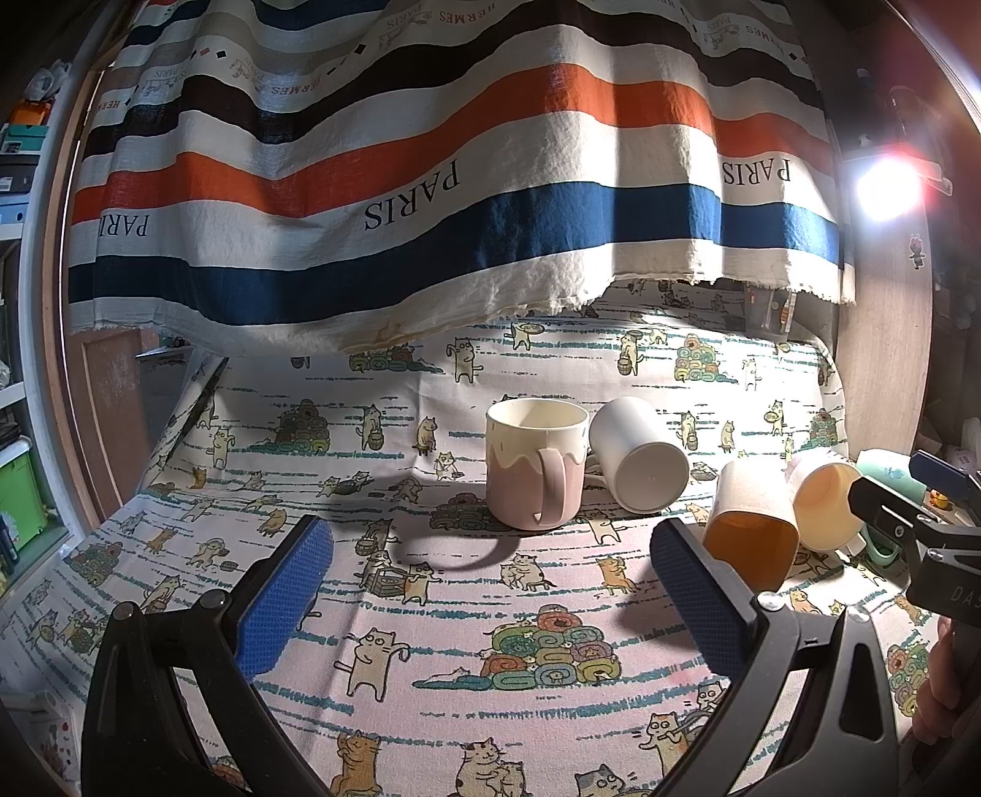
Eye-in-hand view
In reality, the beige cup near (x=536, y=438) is 7.5 centimeters wide.
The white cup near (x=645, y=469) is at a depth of 29.2 centimeters.
